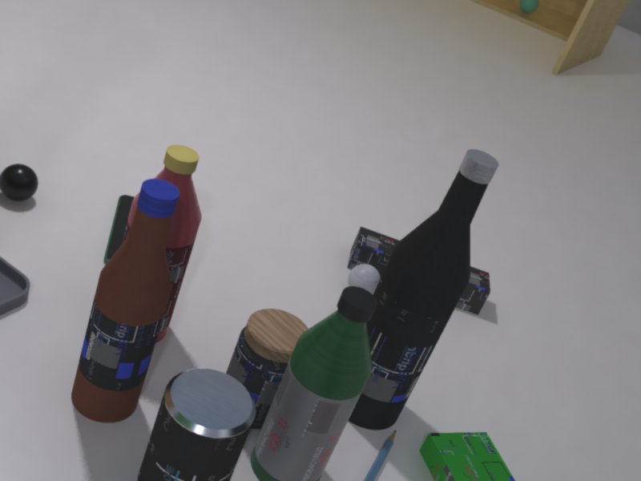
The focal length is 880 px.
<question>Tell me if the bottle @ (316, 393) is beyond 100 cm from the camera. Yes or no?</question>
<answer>no</answer>
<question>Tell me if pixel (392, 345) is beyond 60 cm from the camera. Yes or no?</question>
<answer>yes</answer>
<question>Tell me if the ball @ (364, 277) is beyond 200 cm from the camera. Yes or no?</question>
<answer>no</answer>
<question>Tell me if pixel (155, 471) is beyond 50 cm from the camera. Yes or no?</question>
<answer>yes</answer>
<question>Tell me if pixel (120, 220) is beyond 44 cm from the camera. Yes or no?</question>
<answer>yes</answer>
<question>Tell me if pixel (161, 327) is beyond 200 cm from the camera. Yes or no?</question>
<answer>no</answer>
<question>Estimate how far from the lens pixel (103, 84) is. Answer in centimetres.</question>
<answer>approximately 131.7 cm</answer>
